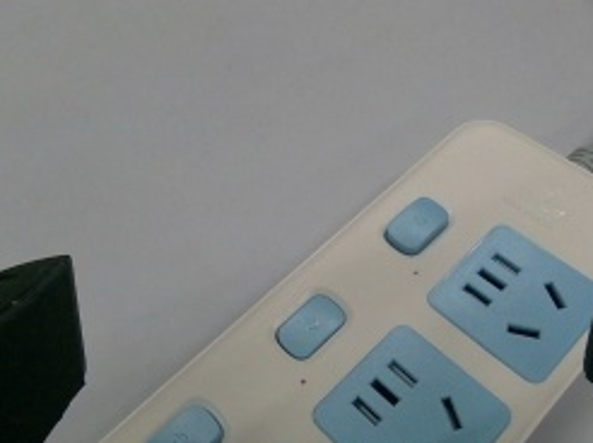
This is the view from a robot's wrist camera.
Question: Which way would a fan aimed from the blue button at column 418, row 225 at the power strip push the air, left or right as seen by the camera?
Answer: left

Question: Would the blue button at column 418, row 225 appear on the left or right if this photo were shown unmirrored?
Answer: right

